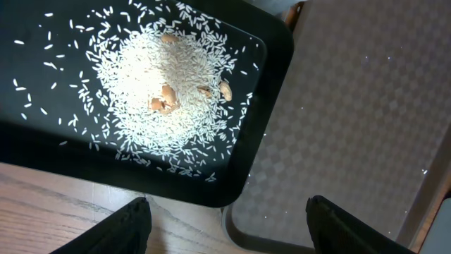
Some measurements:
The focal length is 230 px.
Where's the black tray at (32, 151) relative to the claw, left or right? left
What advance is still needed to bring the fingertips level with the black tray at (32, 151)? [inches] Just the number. 3.9
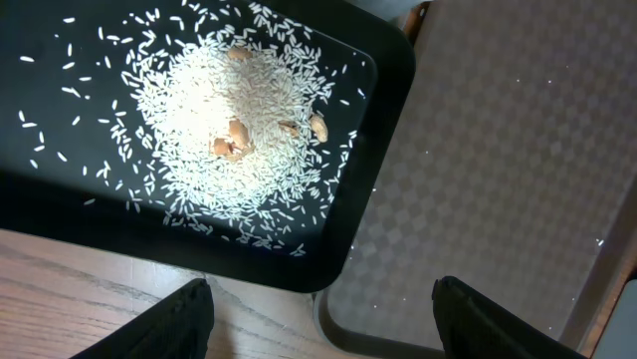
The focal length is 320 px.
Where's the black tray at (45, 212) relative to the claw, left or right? left
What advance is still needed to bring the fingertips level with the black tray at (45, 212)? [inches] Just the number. 3.9
